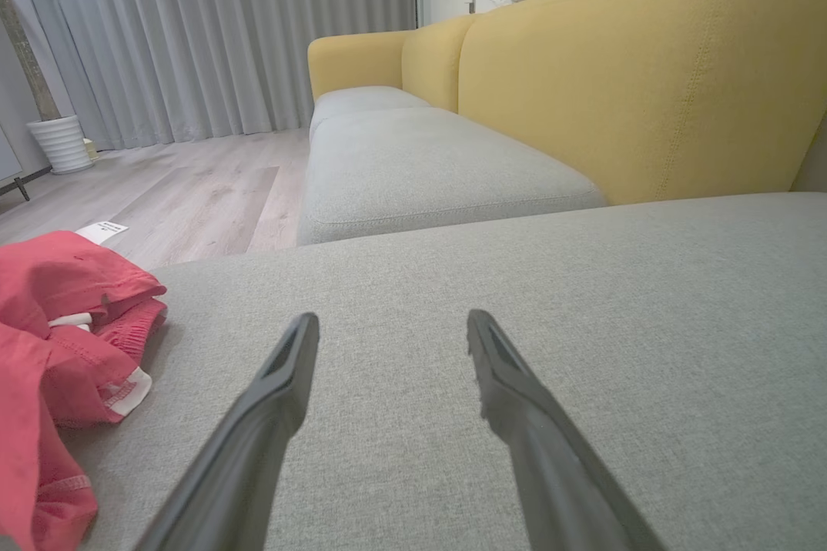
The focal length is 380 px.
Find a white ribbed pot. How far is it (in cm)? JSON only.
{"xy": [56, 134], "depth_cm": 258.0}
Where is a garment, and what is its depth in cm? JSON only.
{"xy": [8, 375], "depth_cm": 17.6}
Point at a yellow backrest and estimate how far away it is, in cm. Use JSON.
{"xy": [665, 90], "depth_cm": 57.5}
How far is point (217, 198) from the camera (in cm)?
188.2
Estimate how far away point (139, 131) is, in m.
3.37
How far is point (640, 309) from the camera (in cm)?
28.6
